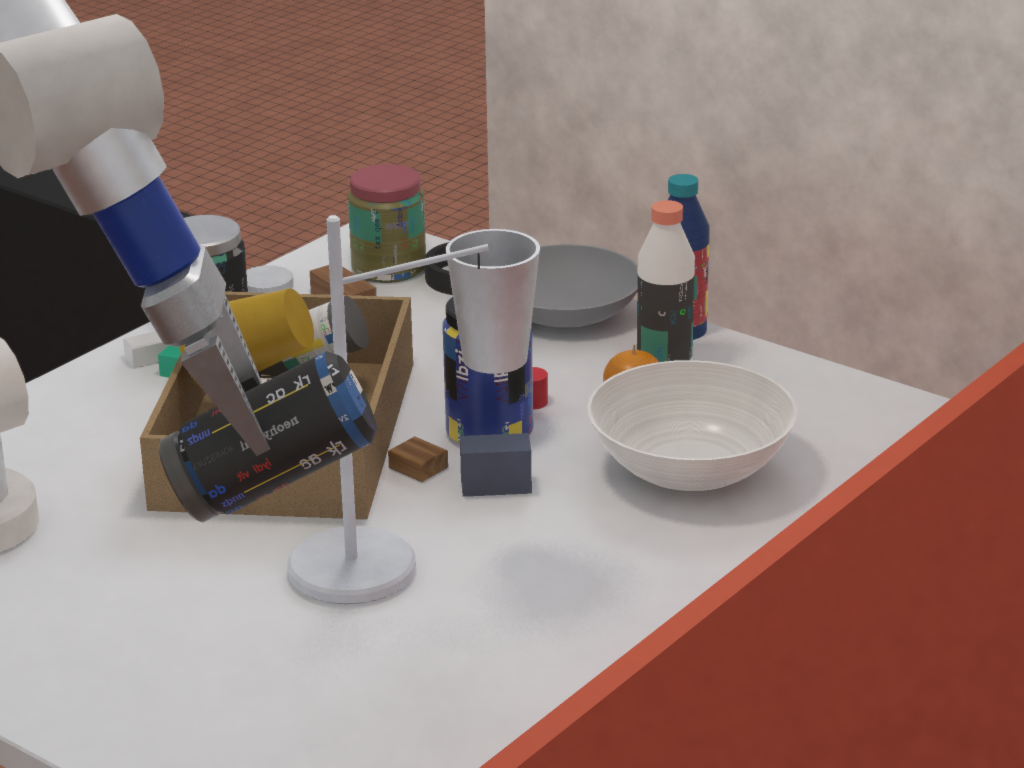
[INFO] distance point <237, 416> to point <429, 293> (feet): 3
[INFO] farther one between the jar located at <386, 220> and the block located at <496, 464>: jar
[INFO] depth of point <237, 416> (feet): 5
[INFO] point <1002, 112> camera range (feet): 8
[INFO] deeper of point <5, 516> and point <429, 293>: point <429, 293>
[INFO] the block located at <496, 464> to point <1002, 112> dist (feet): 2
[INFO] camera depth of point <497, 479> (feet): 7
[INFO] estimated depth of point <760, 694> (feet): 6
